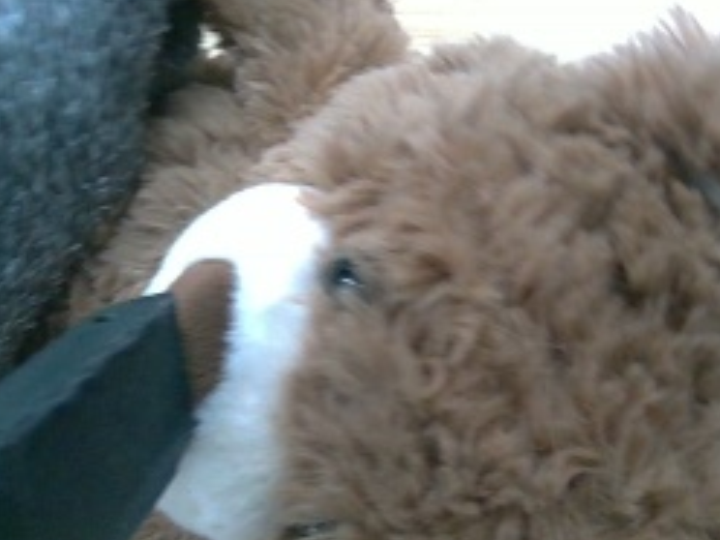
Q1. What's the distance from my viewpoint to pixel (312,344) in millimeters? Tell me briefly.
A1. Depth: 97 millimetres.

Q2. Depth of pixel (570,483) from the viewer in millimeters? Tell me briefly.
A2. It's 84 millimetres away.

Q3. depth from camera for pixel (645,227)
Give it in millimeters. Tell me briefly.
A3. The depth is 85 millimetres.

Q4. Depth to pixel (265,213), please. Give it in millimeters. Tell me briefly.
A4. Around 104 millimetres.

